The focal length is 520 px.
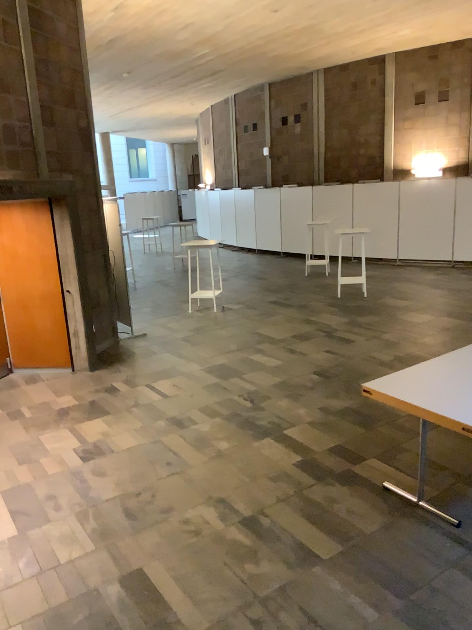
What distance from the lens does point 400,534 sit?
3.12 meters

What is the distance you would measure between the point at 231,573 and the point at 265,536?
0.35 m

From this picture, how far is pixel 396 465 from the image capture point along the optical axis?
151 inches

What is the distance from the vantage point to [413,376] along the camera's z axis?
360 centimetres

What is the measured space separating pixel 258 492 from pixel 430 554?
1.16m

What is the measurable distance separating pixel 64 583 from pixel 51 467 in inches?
51.7

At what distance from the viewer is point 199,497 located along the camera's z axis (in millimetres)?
3584

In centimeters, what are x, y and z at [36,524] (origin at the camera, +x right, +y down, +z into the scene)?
(-128, 140, 337)

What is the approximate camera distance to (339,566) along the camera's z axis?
9.48 feet

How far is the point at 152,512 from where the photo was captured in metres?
3.45

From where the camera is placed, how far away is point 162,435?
4508mm

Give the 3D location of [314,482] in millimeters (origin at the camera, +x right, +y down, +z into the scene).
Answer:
(564, 1233, 3686)

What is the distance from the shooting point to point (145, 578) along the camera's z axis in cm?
288

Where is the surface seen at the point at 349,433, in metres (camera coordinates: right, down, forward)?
(0.95, 1.04, 4.34)

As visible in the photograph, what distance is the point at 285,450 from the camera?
13.6 feet
